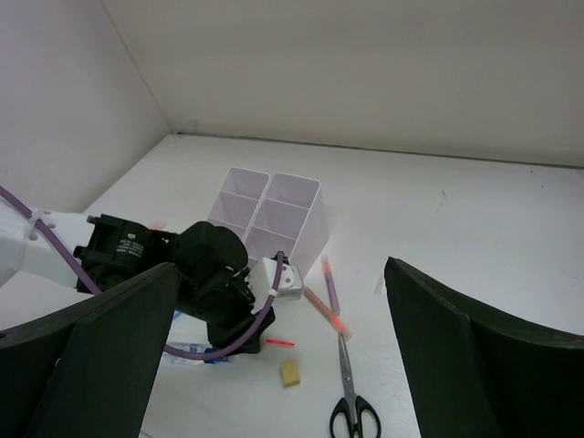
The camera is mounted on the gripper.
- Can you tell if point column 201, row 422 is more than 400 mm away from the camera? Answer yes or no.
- yes
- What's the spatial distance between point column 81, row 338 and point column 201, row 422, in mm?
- approx. 489 mm
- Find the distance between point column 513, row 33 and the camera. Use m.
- approx. 0.586 m
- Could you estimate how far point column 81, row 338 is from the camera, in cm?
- approx. 8.2 cm
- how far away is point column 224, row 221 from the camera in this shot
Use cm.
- approx. 70.2 cm
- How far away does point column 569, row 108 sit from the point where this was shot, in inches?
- approx. 24.7 in
